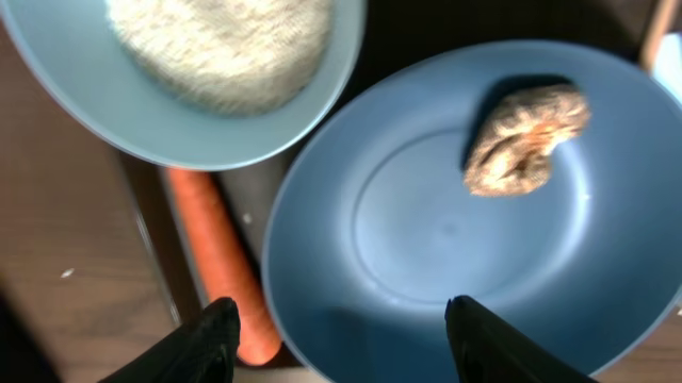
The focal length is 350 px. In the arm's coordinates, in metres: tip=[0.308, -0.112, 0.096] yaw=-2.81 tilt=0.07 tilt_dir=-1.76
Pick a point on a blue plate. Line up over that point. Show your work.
Blue plate: at (387, 244)
Going straight down, the gripper lands at: (335, 192)
Error right in the image ~ 0.031 m
Error up in the image ~ -0.039 m
Image right, in the arm's axes = (cos(yaw), sin(yaw)) = (cos(-2.81), sin(-2.81)) = (-0.946, -0.326)
Image up, in the arm's axes = (-sin(yaw), cos(yaw)) = (0.326, -0.946)
Move = error right * image right + error up * image up = 0.031 * (-0.946, -0.326) + (-0.039) * (0.326, -0.946) = (-0.042, 0.027) m
Goal = tip + move = (0.308, -0.112) + (-0.042, 0.027) = (0.266, -0.085) m
Length of the move = sqrt((-0.042)**2 + 0.027**2) = 0.050 m
Lined up before the move (within 0.02 m)? 0.050 >= 0.02, so no
